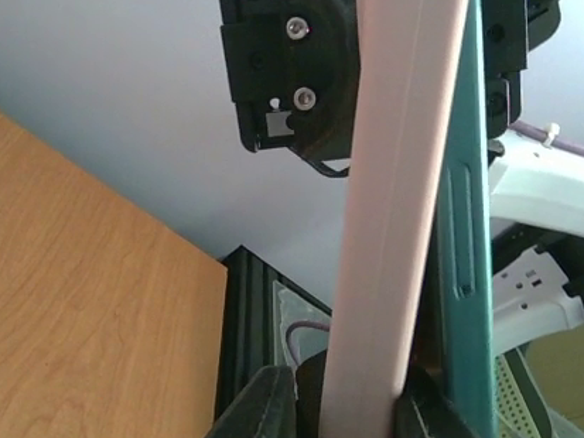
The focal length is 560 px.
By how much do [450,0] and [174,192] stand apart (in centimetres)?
70.0

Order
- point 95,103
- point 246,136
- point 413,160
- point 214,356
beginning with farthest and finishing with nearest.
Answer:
point 95,103 → point 214,356 → point 246,136 → point 413,160

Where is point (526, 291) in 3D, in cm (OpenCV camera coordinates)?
(19.7, 6.1, 45.3)

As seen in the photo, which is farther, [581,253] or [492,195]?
[581,253]

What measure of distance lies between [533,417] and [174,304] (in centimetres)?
75.5

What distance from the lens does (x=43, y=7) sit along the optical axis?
0.609 metres

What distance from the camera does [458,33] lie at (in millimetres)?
70

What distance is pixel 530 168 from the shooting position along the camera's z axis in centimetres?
33.7

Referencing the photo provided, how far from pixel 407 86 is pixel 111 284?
1.778 feet

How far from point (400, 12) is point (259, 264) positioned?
741mm

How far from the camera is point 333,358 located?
84mm

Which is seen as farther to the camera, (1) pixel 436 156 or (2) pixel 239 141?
(2) pixel 239 141

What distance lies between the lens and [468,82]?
7.6 centimetres

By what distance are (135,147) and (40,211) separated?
174 mm

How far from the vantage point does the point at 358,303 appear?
0.080 meters

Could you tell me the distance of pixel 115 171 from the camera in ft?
2.368

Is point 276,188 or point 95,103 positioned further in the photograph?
point 276,188

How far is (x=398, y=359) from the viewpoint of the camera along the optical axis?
0.081m

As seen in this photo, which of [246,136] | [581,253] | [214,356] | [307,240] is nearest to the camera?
[246,136]

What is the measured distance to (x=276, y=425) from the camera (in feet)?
0.246

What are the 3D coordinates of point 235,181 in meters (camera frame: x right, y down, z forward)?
(-0.074, -0.051, 0.746)

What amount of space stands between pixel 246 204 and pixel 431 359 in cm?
68.2

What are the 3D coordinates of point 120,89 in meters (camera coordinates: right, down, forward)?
(-0.202, -0.154, 0.665)
